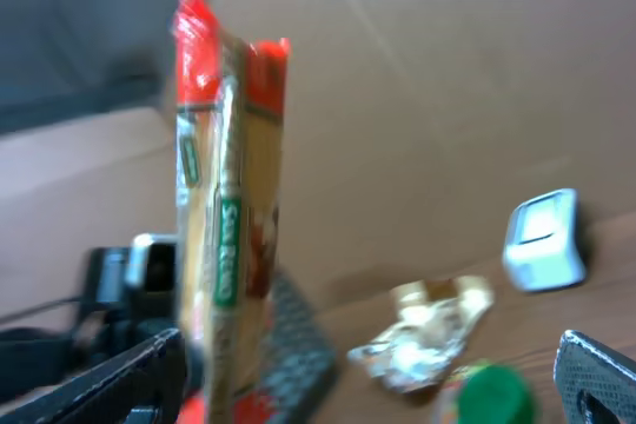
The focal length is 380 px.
Is the pasta packet leftward or rightward of the gripper? Reply in plain English.
Confirmed: left.

How far ahead of your fingertips is the pasta packet, counting only the way the gripper faces? Reply in plain English.
Around 13.5 cm to go.

